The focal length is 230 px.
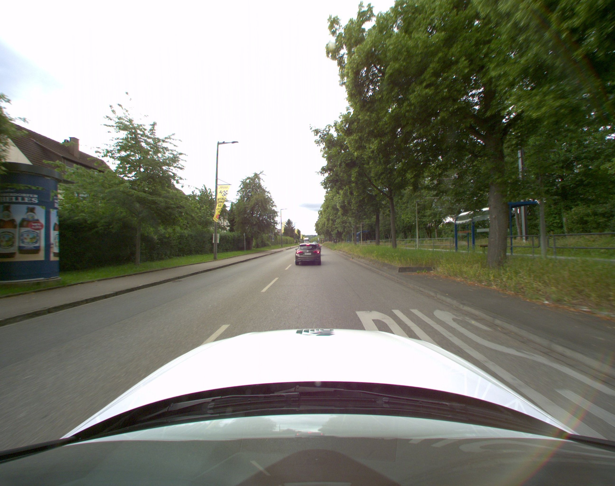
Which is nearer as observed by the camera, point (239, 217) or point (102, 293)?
point (102, 293)

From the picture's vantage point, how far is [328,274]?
11.0 metres

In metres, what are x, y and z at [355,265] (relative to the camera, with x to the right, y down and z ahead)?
(2.96, 1.56, 15.45)

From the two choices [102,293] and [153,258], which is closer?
[102,293]

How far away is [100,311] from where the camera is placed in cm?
576

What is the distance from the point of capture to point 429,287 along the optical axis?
702 centimetres

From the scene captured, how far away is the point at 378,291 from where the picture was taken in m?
7.14

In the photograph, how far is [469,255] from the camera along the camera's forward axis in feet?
29.2

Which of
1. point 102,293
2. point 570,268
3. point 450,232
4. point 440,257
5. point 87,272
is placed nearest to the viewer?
point 570,268

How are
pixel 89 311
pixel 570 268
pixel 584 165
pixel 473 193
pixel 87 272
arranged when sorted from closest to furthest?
pixel 570 268 → pixel 89 311 → pixel 473 193 → pixel 87 272 → pixel 584 165

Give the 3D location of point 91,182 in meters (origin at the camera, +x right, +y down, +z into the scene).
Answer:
(-11.34, -2.99, 11.85)

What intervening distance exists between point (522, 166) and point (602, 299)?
4.27 meters

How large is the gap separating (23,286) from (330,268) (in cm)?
1227

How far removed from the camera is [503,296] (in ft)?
18.7

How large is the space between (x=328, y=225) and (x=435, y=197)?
44579 mm

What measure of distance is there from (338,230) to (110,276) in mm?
40047

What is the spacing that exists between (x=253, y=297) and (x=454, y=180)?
9.29 metres

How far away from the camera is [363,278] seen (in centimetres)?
975

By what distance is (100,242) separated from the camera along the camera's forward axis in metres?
13.5

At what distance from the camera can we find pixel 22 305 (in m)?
6.05

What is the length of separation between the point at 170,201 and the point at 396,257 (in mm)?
12181

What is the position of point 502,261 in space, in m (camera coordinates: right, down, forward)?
(6.60, 0.67, 7.98)

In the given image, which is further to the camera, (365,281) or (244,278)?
(244,278)
